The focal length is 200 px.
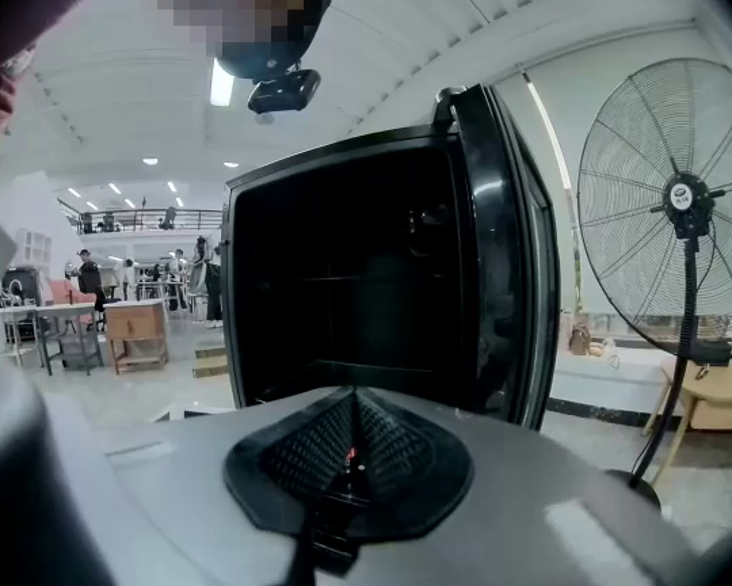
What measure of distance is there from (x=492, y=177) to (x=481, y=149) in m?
0.029

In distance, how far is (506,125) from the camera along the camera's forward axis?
130 millimetres

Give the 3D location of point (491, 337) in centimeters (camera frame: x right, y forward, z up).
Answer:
(11.6, 17.1, -4.1)

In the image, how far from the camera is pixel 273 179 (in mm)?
245

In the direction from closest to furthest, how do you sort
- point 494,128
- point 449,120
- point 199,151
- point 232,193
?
point 494,128 → point 449,120 → point 232,193 → point 199,151

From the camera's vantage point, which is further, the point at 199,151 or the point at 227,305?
the point at 199,151

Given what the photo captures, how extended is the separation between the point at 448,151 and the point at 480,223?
0.304 ft

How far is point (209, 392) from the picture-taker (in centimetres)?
133.7

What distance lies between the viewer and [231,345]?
0.933 feet

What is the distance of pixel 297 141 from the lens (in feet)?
7.782

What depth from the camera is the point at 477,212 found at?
6.53 inches

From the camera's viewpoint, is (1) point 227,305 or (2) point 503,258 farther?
(1) point 227,305

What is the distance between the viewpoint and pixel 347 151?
0.214 meters

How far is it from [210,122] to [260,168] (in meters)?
2.881

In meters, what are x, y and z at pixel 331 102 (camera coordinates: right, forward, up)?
(-0.363, 1.732, 2.116)

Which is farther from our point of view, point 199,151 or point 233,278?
point 199,151

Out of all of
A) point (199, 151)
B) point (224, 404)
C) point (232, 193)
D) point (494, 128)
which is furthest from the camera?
point (199, 151)

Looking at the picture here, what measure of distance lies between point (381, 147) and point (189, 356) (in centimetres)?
276.9

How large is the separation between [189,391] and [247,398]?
5.861 feet

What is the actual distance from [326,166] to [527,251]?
235 millimetres

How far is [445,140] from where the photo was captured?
183 mm

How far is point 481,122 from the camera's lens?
14.0 centimetres

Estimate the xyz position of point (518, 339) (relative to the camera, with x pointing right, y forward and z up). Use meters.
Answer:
(0.132, 0.152, -0.041)
